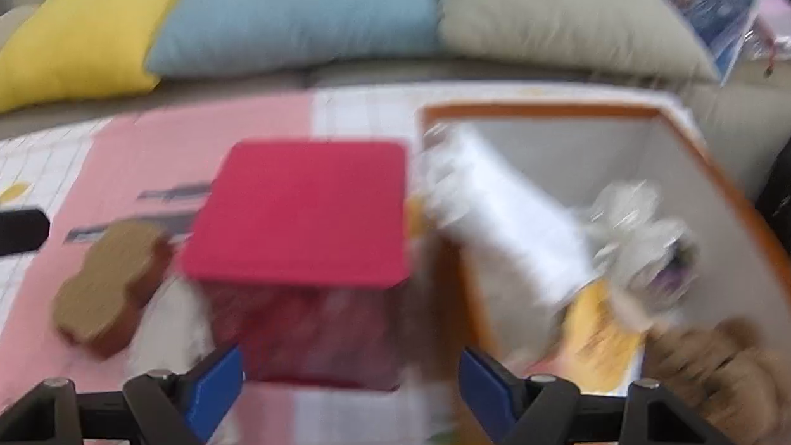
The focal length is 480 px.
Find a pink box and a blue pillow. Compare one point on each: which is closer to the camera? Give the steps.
Pink box: pixel (294, 252), depth: about 23.5 cm
Blue pillow: pixel (294, 0), depth: about 58.6 cm
Compare the depths: 23.5 < 58.6
Closer: pink box
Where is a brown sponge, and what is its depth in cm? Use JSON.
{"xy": [97, 306], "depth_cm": 32.6}
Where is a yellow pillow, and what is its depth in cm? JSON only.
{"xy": [83, 46], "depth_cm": 59.8}
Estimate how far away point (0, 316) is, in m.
0.36
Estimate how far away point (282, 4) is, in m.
0.59
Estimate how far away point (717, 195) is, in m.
0.27
